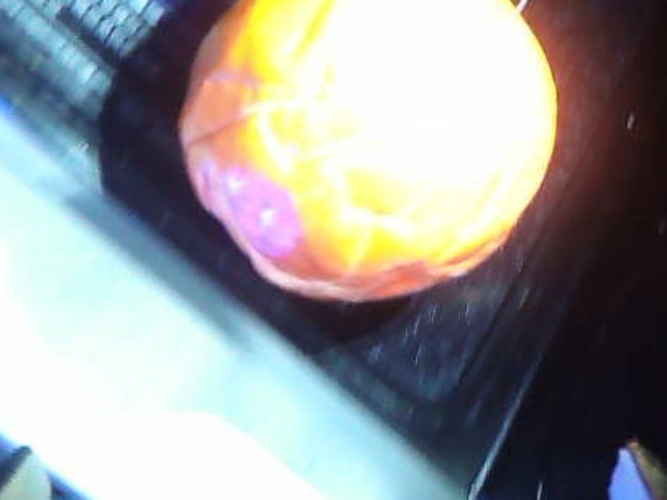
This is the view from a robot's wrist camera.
### Along the gripper's forward direction, how far do the fingertips have left to the orange at [367, 111]?
5.2 centimetres.

### Verify: TCP axis passes within 4 centimetres of the orange at [367, 111]. True or false?
True.

